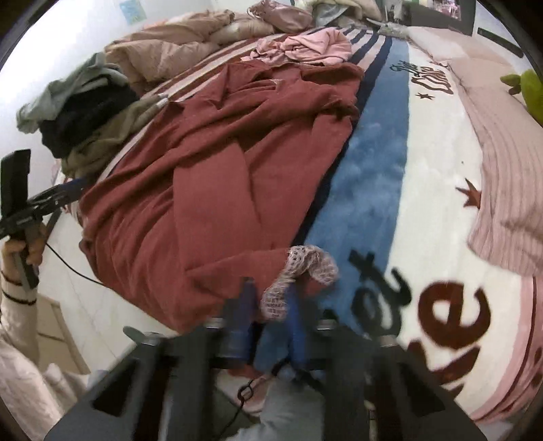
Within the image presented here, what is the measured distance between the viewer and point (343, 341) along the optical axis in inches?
2.60

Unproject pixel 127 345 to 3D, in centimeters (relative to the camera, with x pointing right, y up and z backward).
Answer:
(-58.4, -48.0, -63.9)

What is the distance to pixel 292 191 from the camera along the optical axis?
17.1cm

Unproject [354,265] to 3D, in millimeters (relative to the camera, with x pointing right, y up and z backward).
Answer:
(63, -24, -139)

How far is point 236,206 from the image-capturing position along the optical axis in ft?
0.530

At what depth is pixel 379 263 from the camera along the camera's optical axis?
13.5 centimetres

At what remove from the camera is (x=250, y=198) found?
166 mm

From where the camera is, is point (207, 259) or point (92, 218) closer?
point (207, 259)

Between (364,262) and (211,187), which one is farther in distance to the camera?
(211,187)

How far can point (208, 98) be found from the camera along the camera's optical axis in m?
0.263

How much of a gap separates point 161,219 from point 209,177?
0.066 metres

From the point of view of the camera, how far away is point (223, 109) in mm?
220

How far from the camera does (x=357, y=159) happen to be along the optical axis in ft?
0.604

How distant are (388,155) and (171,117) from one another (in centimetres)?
34.0

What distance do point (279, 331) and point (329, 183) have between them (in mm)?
129

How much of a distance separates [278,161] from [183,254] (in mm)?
121

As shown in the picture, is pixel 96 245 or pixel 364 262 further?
pixel 96 245

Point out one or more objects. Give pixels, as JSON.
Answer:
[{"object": "lace-trimmed sleeve cuff", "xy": [322, 268]}]
